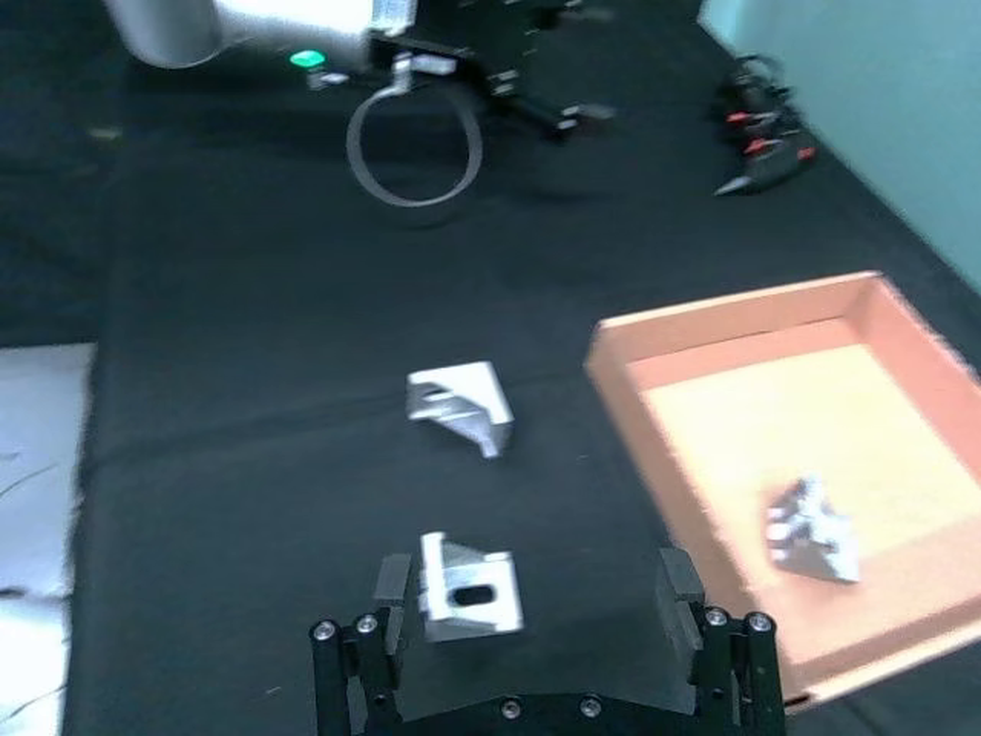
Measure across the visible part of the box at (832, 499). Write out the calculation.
True size ≈ 20.8 cm
Edges: (750, 293), (900, 671)
Size in pixels = sqrt((900 - 750)^2 + (671 - 293)^2) = 407 px
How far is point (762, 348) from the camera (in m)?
0.390
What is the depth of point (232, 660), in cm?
25.0
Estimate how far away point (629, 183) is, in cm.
48.4
